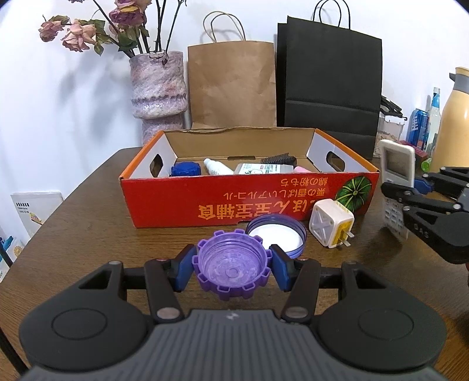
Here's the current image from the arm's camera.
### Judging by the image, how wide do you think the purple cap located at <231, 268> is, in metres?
Roughly 0.047 m.

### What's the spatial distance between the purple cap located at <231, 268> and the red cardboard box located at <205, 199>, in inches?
Roughly 4.6 in.

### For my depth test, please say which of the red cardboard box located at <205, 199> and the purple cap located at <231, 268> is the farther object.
The red cardboard box.

